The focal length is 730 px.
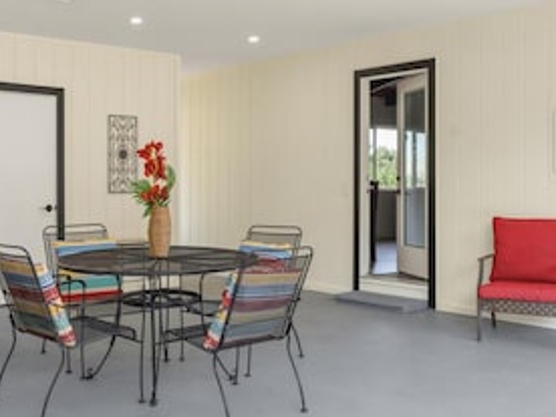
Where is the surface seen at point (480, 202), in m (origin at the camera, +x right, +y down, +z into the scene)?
(1.76, -0.06, 6.60)

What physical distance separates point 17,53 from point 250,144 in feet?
10.1

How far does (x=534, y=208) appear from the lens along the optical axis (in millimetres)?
6232

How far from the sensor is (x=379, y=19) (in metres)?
6.59

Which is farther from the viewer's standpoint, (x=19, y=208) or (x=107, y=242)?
(x=19, y=208)

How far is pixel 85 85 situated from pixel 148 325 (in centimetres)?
292

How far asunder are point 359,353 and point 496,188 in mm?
2230

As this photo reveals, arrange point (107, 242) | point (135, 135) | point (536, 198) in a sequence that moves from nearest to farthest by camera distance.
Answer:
point (107, 242), point (536, 198), point (135, 135)

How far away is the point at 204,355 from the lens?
4.88 meters

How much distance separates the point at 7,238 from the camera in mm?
6774

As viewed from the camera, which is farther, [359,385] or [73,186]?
[73,186]

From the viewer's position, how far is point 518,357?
5.09 m

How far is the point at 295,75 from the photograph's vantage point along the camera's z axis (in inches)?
328

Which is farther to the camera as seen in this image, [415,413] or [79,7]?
[79,7]

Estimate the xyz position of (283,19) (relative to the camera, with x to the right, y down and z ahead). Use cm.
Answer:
(4, -169, 651)

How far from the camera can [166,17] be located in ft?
20.7

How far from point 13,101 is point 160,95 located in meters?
1.68

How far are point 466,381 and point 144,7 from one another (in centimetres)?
375

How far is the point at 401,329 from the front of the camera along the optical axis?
236 inches

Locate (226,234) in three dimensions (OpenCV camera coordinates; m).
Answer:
(-0.66, 0.33, 9.26)

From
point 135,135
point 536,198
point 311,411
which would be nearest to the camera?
point 311,411

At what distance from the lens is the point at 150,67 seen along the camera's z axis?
784 centimetres

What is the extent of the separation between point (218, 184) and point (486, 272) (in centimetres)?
393
